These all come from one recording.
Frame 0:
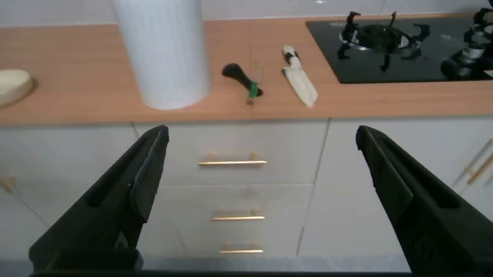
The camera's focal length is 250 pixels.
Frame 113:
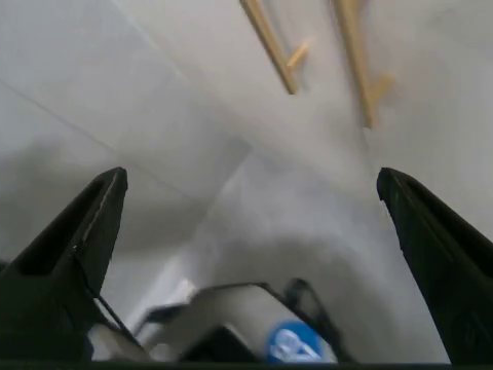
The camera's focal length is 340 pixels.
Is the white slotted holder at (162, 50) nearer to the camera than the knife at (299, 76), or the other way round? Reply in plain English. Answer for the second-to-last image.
That's the white slotted holder.
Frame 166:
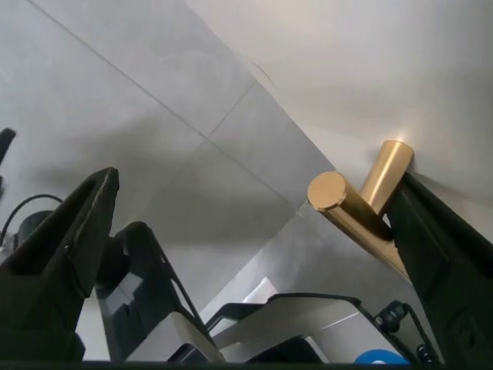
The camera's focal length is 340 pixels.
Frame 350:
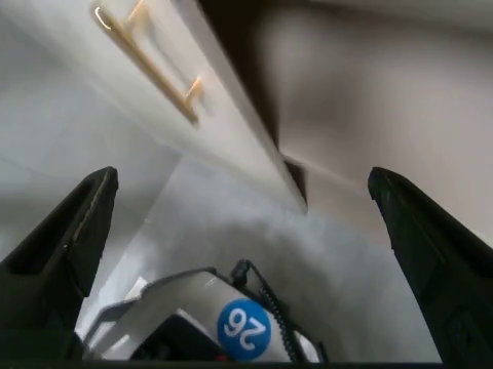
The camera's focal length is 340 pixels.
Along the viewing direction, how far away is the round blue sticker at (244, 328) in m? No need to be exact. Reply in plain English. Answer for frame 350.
Its depth is about 0.57m.
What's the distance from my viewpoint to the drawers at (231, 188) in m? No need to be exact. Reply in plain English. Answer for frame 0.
Roughly 0.65m.
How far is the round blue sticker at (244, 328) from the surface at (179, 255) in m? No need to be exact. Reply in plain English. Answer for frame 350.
The distance is about 0.40m.
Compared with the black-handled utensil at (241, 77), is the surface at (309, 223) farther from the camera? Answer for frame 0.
Yes.
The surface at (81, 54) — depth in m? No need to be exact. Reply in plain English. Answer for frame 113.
Roughly 0.55m.
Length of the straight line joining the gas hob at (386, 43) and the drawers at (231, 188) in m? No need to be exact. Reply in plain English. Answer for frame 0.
Estimated: 0.56m.
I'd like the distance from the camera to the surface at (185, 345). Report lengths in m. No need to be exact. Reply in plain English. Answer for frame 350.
0.60m.
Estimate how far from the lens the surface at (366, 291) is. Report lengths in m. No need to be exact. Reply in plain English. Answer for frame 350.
About 0.76m from the camera.
